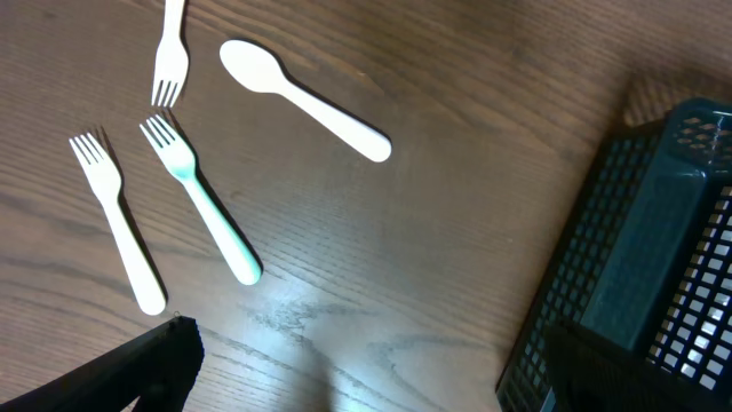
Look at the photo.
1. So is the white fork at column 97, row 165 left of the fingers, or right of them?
left
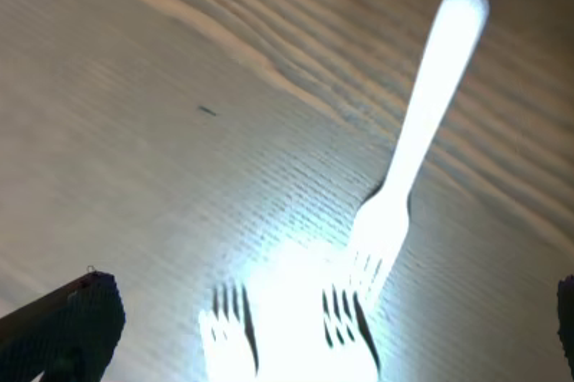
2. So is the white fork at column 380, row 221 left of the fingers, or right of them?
right
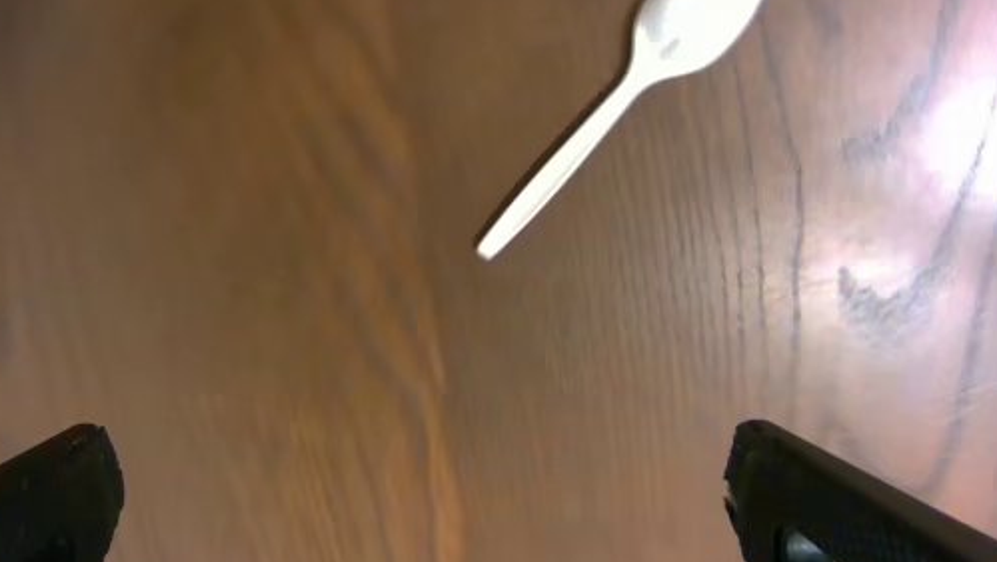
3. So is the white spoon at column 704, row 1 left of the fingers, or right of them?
right
